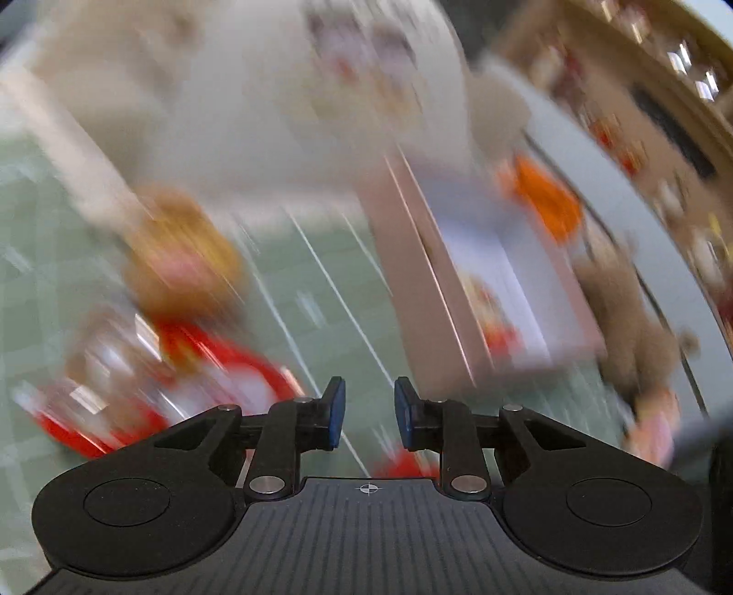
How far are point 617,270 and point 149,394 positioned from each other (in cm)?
54.3

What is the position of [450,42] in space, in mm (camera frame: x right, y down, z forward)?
(96, -301, 305)

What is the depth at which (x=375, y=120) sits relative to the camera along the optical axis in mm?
291

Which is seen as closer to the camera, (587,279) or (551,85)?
(587,279)

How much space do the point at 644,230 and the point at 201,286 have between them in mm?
1298

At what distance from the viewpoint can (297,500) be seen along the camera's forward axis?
0.183ft

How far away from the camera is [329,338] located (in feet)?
0.760

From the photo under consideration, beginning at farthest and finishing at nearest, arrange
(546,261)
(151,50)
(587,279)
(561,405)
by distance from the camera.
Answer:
(587,279) → (546,261) → (561,405) → (151,50)

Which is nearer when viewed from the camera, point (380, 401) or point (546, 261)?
point (380, 401)

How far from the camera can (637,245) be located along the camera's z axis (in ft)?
3.015

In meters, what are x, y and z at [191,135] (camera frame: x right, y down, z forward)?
(-0.125, -0.119, 0.201)

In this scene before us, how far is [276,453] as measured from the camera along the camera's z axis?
0.071 m

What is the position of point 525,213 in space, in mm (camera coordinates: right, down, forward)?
(194, -110, 380)

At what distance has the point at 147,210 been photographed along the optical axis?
0.204 meters

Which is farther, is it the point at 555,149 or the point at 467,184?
the point at 555,149

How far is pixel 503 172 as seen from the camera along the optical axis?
0.478 metres

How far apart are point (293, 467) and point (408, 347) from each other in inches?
7.52

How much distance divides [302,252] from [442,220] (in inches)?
6.66

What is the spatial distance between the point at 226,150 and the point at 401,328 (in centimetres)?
19.0

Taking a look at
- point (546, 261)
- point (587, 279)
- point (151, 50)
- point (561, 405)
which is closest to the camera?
point (151, 50)

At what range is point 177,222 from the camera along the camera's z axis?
184 mm

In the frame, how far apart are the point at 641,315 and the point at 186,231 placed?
53.2 centimetres

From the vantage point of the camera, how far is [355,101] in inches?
10.60
